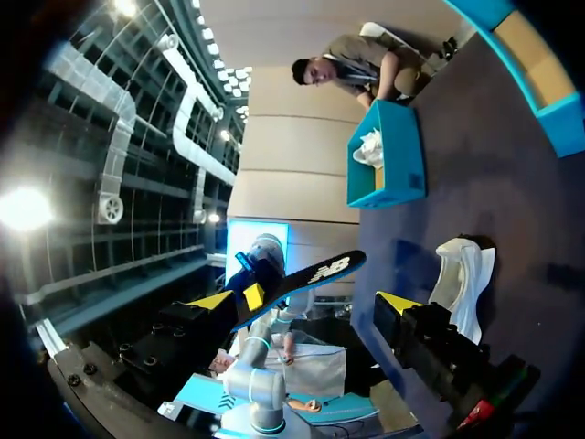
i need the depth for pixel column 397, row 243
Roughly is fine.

0.63 meters

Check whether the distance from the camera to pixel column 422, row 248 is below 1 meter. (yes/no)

Yes

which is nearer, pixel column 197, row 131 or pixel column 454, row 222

Pixel column 454, row 222

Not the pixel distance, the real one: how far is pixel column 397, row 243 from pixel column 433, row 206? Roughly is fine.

0.23 meters

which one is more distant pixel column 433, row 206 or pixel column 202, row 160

Pixel column 202, row 160

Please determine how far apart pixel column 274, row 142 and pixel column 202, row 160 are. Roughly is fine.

3.89 meters

